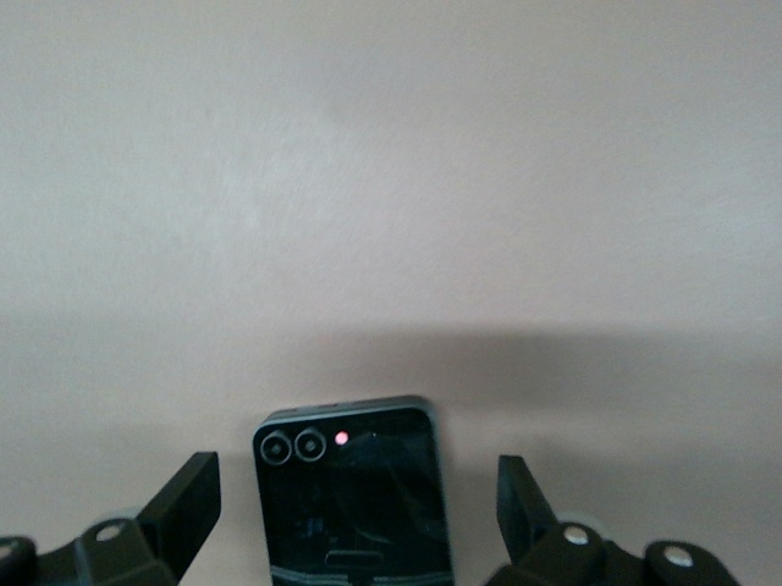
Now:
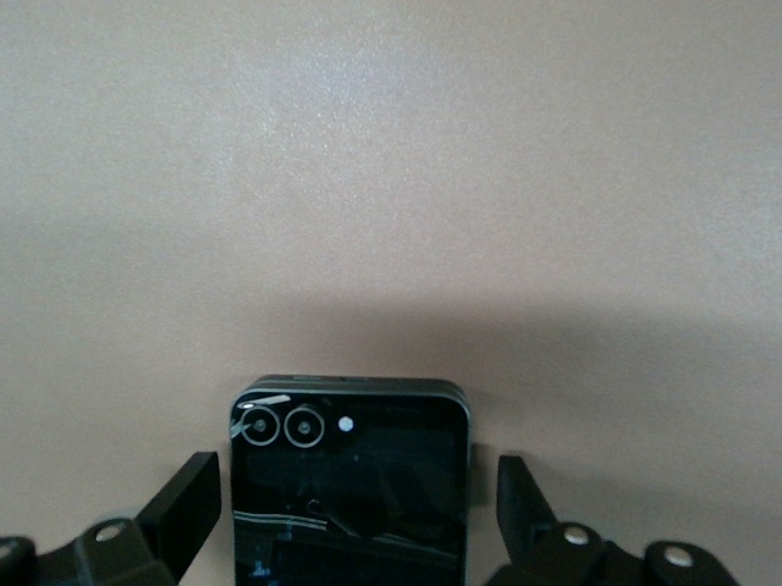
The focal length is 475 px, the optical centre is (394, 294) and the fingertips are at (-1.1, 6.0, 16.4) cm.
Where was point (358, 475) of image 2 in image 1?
[356, 477]
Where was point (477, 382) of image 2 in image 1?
[451, 391]
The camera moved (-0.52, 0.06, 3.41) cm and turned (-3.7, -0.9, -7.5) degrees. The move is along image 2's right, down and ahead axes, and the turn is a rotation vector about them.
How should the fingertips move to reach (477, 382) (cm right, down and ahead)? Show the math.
In image 1: (451, 391)
Lens distortion: small
Without the rotation = (451, 391) rotated by (3.7, 0.9, 7.5) degrees = (447, 367)
Parallax in x = 447 - 477 = -30 px
Pixels from centre = 447 - 394 = 53 px
Depth = (focal length × move right - pixels from centre × move ahead) / parallax = (475 × (-0.52) - 53 × 3.41) / (-30) = (-247 - 180.73) / (-30) = -427.73 / (-30) = 14.3 cm
Right of the camera = (x - centre x) × depth / focal length = (477 - 394) × 14.3 / 475 = 2.5 cm
Down from the camera = (y - centre y) × depth / focal length = (382 - 294) × 14.3 / 475 = 2.6 cm
Offset = (right, down, depth) - fingertips = (2.5, 2.6, 14.3) - (-1.1, 6.0, 16.4) = (3.6, -3.4, -2.1) cm
Between the fingers? no
